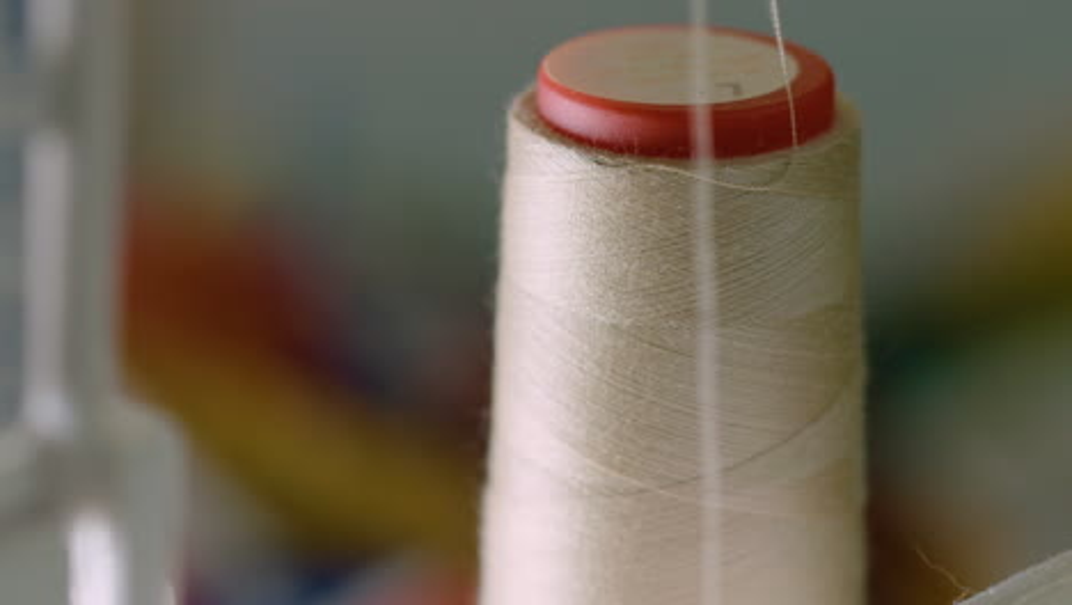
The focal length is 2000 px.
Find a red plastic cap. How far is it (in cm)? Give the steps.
Location: (663, 83)
Endpoints: (537, 85), (832, 97)
Size in the image = √((832 - 537)² + (97 - 85)²) = 295 px
Real size ≈ 4.2 cm
Depth = focal length · real size / size in the image = 2000 · 4.2 / 295 = 28.5 cm
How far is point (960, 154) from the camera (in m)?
0.35
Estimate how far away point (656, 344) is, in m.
0.28
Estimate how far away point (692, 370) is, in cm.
28.4
